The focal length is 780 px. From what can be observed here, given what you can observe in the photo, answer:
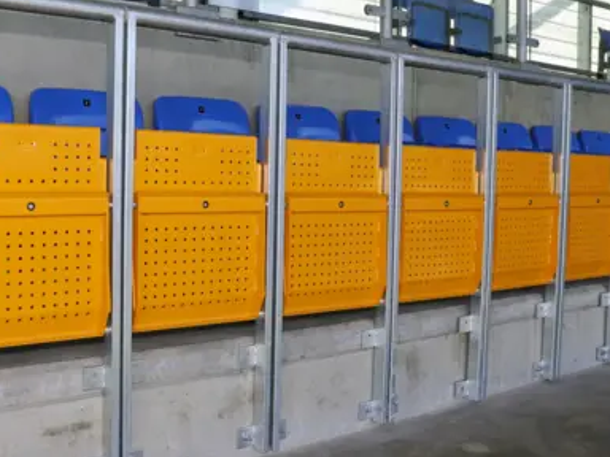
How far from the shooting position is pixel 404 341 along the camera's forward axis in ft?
9.97

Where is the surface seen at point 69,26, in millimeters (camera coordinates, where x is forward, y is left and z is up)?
(3370, 1036, 889)

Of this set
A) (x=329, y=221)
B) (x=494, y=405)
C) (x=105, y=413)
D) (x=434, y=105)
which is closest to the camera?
(x=105, y=413)

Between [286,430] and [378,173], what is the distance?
3.19 feet

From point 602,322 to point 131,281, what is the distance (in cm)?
274

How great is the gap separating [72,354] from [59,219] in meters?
0.42

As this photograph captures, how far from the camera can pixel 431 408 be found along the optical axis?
3.14 metres

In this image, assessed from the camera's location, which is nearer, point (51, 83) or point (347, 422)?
point (347, 422)

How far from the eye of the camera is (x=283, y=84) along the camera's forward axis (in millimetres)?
2517

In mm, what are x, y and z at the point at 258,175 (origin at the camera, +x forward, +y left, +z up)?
(2493, 151, 171)

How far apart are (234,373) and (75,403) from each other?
0.54 metres

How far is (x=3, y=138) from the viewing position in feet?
6.48

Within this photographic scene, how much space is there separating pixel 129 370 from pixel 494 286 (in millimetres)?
1772

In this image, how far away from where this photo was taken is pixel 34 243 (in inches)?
79.7

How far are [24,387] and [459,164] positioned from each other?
189 cm

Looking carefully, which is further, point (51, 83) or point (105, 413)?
point (51, 83)

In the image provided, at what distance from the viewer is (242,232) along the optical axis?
2.45 metres

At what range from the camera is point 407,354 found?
10.0 ft

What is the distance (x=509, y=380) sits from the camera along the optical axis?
3.49 metres

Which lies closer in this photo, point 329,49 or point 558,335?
point 329,49

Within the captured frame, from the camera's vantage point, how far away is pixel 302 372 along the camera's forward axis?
2701 millimetres

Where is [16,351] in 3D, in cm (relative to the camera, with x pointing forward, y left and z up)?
(218, 83, -35)

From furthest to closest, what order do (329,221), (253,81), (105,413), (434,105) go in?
(434,105)
(253,81)
(329,221)
(105,413)
